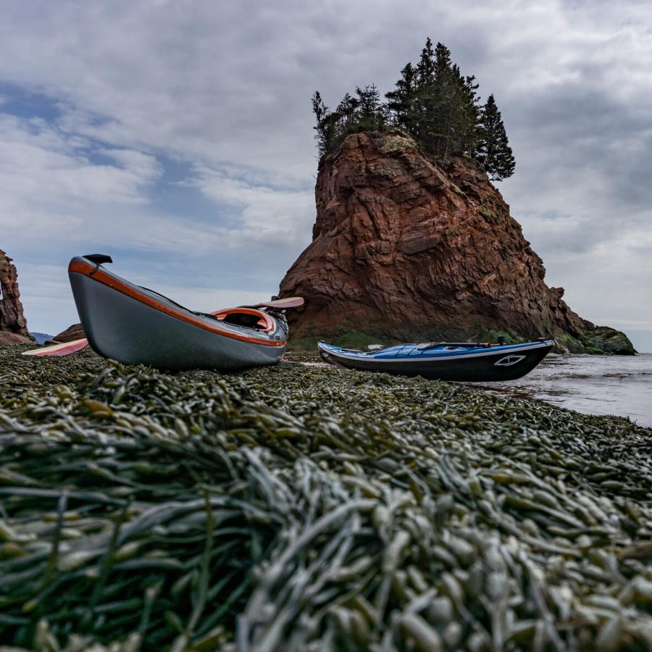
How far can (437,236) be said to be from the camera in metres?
23.2

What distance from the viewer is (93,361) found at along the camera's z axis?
830 centimetres

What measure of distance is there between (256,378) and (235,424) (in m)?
4.10

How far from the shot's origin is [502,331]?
2422cm

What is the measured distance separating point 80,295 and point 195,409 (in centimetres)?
376

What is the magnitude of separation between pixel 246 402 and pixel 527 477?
1528 mm

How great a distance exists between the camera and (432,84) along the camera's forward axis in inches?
1139

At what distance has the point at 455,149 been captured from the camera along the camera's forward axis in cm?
2781

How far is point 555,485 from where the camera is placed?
2.00m

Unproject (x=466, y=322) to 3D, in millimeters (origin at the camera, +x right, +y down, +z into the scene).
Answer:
(8104, -229, 24125)

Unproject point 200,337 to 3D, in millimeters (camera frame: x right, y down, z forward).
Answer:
(-1874, 167, 6254)

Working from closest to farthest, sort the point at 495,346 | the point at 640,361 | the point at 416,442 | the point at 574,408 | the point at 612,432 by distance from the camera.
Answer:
the point at 416,442, the point at 612,432, the point at 574,408, the point at 495,346, the point at 640,361

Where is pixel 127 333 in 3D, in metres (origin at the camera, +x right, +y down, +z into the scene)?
(-2.67, 0.10, 5.63)

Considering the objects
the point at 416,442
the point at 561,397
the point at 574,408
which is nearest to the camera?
the point at 416,442

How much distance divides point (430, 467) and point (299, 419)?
841mm

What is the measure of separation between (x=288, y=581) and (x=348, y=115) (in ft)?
105

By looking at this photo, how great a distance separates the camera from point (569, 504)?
1.75m

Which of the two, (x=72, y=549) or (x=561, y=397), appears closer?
(x=72, y=549)

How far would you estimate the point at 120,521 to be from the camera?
3.96ft

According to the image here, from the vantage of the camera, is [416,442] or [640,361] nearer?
[416,442]

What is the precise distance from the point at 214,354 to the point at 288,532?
5.59 meters

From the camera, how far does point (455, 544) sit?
1.21 metres

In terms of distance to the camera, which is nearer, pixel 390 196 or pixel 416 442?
pixel 416 442
